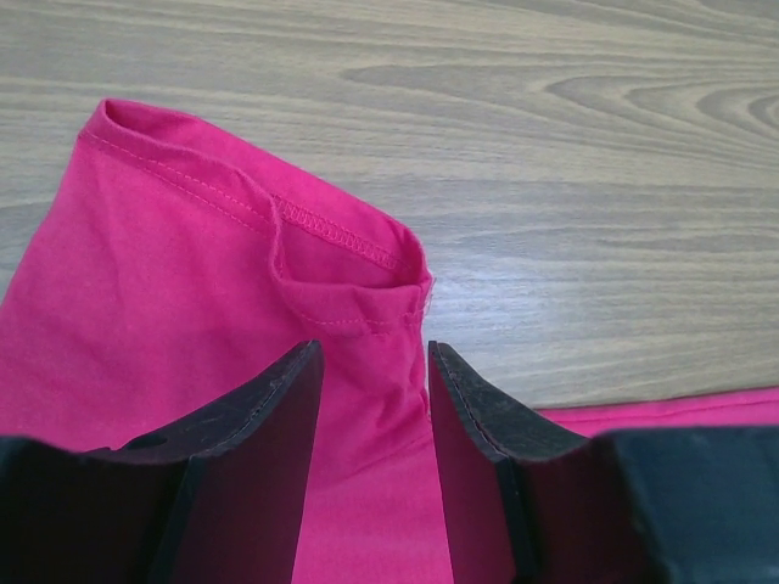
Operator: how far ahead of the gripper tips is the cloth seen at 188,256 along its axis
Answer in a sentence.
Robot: Along the tool axis, the cloth seen at 188,256 sits beyond the tool tip by 0.046 meters.
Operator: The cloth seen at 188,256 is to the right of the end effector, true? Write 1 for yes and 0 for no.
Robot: 0
